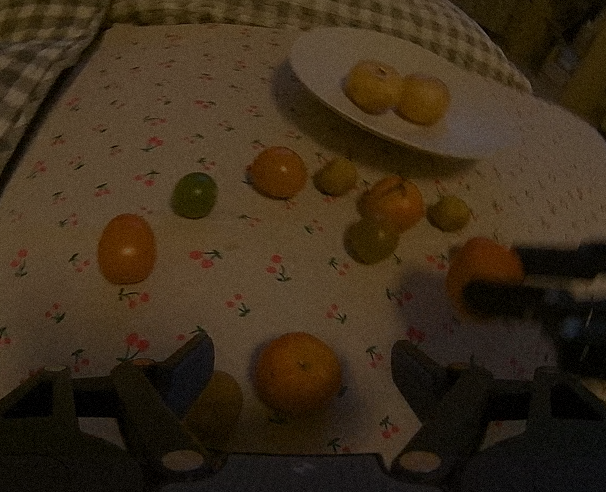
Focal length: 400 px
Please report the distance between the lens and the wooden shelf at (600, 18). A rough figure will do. About 129 centimeters from the camera.
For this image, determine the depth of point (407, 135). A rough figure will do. Approximately 33 centimeters.
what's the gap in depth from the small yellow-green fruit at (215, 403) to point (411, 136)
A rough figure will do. Looks like 18 centimeters.
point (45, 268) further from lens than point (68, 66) Nope.
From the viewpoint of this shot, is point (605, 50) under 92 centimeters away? Nope.
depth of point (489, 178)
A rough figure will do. Depth: 34 centimeters.
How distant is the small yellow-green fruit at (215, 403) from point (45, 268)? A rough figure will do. The distance is about 12 centimeters.
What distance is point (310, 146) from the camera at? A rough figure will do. 31 centimeters from the camera.
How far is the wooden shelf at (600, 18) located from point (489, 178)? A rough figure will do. It comes to 188 centimeters.
